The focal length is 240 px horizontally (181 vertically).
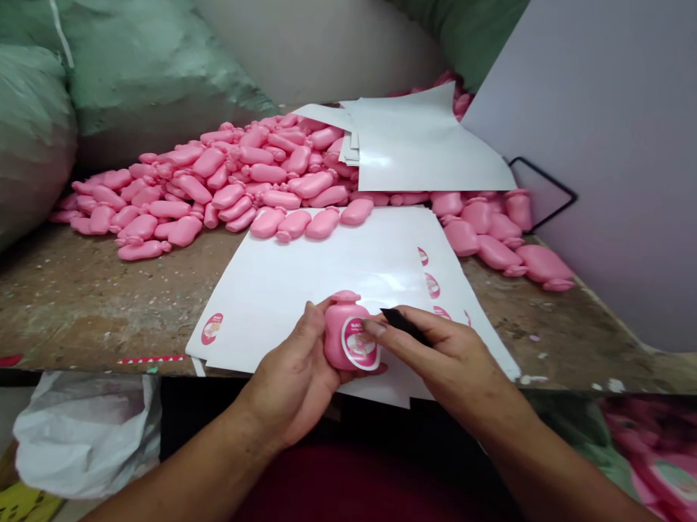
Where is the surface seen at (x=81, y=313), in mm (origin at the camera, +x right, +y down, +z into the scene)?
(-386, 105, 256)

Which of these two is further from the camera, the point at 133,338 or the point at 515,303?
the point at 515,303

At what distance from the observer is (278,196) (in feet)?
1.365

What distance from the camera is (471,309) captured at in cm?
32.6

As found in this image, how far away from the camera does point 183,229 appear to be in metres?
0.355

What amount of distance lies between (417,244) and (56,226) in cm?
70.8

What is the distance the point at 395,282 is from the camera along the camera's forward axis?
13.06 inches

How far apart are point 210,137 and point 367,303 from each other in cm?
52.5

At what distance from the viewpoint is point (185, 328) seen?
0.880ft

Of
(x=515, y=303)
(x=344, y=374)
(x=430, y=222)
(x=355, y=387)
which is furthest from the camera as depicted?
(x=430, y=222)

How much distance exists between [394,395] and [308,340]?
13.1cm

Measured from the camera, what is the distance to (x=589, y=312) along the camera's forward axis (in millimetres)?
372

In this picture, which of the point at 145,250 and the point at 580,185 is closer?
the point at 145,250

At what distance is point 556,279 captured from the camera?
1.226ft

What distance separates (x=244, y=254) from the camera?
33.0 centimetres

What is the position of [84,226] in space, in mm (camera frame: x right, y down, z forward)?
(-502, -89, 339)

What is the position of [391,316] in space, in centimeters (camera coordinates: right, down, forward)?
(2.9, 5.5, 19.3)

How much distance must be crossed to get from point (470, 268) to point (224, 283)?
0.351m

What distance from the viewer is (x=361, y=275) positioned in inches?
13.07

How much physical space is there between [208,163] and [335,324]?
435mm

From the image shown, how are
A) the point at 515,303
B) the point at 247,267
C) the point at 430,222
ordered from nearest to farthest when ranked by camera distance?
the point at 247,267, the point at 515,303, the point at 430,222

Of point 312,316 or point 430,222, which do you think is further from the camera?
point 430,222

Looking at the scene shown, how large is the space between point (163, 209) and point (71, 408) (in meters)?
0.499
